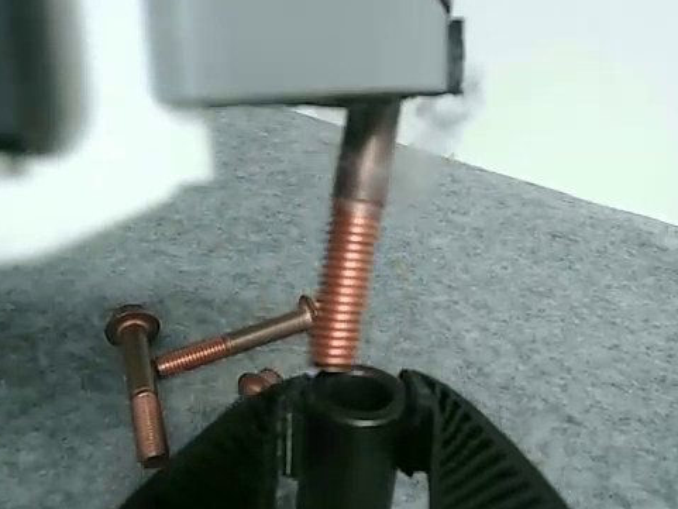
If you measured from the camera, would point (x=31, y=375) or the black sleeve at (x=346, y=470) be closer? black sleeve at (x=346, y=470)
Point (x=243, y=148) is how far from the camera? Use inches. 17.8
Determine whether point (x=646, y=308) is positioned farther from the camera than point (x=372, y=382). Yes
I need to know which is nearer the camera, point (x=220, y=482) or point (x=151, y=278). point (x=220, y=482)
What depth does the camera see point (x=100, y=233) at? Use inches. 13.5
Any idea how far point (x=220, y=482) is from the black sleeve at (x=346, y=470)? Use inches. 1.0
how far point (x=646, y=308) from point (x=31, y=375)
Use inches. 11.2
